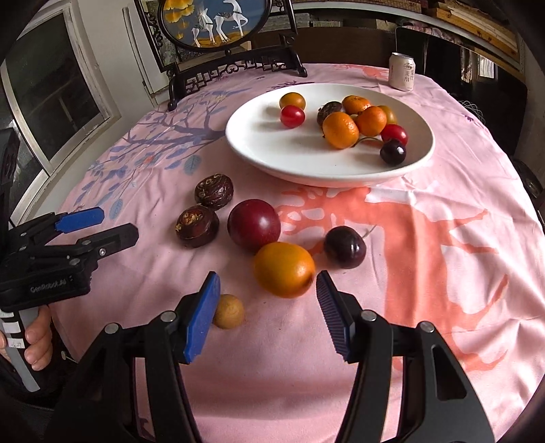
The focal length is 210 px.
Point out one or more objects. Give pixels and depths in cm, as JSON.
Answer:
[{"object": "small tan longan-like fruit", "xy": [229, 311], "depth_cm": 12.0}, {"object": "dark red plum", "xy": [253, 224], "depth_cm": 14.4}, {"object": "round orange citrus fruit", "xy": [284, 269], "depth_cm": 12.1}, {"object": "black carved wooden stand", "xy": [228, 59], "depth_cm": 44.8}]

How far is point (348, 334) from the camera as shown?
0.068 meters

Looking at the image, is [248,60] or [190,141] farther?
[248,60]

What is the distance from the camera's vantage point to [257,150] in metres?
0.231

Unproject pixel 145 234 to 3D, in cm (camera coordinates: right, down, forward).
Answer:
(-13.4, 1.3, 19.7)

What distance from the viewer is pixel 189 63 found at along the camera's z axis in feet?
3.610

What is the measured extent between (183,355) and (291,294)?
73 millimetres

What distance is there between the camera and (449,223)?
13.8 centimetres

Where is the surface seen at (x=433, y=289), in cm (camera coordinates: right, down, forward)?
(11.8, 4.8, 11.2)

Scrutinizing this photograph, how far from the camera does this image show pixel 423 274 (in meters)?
0.121

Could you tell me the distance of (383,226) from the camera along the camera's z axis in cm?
15.4

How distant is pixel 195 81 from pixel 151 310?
2.015ft

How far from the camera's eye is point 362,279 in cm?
13.3

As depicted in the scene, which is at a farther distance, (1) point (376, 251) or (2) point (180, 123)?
(2) point (180, 123)

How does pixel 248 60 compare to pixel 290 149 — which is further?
pixel 248 60

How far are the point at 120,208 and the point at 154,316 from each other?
17.8cm

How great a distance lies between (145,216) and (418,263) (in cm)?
27.5

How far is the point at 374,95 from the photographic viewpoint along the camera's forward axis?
0.838 feet
